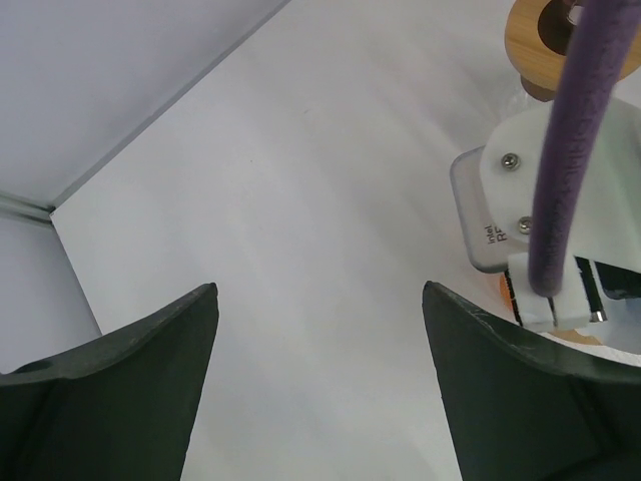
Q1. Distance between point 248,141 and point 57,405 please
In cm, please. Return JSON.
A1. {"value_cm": 55.1}

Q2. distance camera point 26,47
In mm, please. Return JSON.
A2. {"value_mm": 470}

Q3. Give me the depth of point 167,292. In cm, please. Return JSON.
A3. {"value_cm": 56.8}

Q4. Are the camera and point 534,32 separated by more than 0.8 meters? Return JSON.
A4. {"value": false}

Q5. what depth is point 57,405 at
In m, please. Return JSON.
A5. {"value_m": 0.060}

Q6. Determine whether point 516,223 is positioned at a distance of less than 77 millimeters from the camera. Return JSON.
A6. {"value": false}

